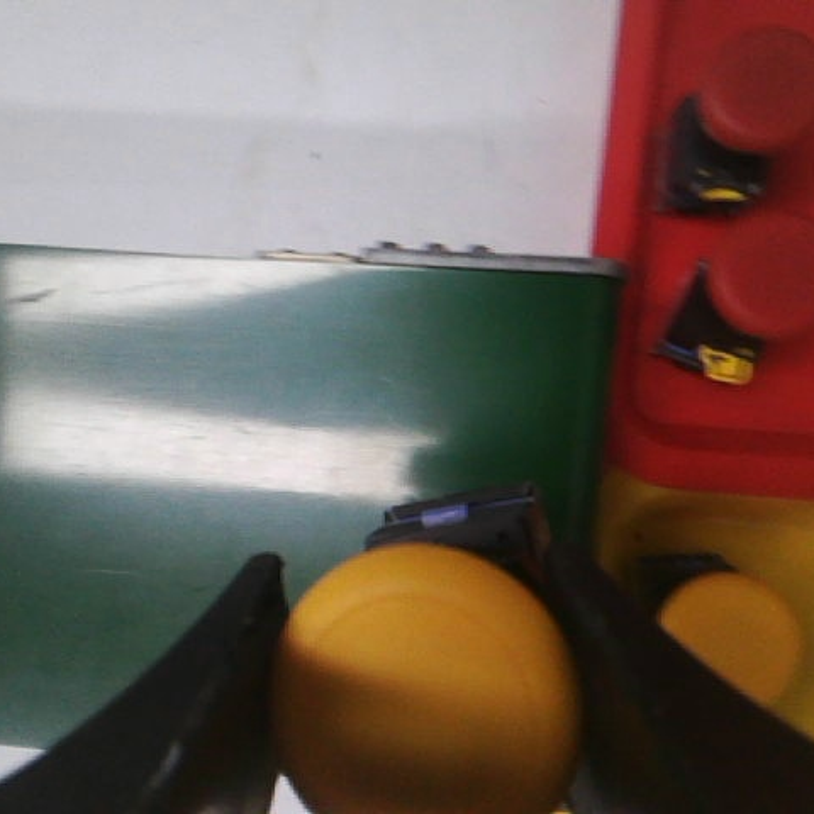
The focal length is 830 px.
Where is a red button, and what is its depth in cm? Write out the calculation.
Location: (765, 92)
Opposite edges: (734, 149), (799, 34)
Size in the image = √((799 - 734)² + (149 - 34)²) = 132 px
True size ≈ 3.7 cm
Distance from the camera = focal length · true size / size in the image = 830 · 3.7 / 132 = 23.3 cm
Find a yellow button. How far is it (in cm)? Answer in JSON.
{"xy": [724, 614], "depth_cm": 22.5}
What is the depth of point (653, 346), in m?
0.299
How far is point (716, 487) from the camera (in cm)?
27.2
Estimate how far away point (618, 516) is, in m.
0.277
